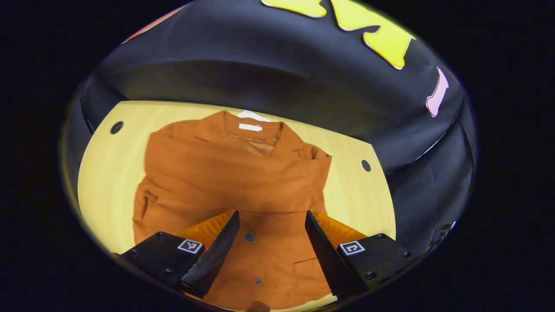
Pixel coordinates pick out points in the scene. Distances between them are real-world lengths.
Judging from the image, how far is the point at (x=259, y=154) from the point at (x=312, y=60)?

About 249 mm apart.

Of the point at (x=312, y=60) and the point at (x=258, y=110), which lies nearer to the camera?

The point at (x=312, y=60) is closer.

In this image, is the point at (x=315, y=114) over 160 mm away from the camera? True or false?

True

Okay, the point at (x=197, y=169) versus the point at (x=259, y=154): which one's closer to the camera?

Should be the point at (x=197, y=169).

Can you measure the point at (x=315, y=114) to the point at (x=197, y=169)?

Roughly 330 mm.

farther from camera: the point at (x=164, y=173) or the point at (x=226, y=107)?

The point at (x=226, y=107).

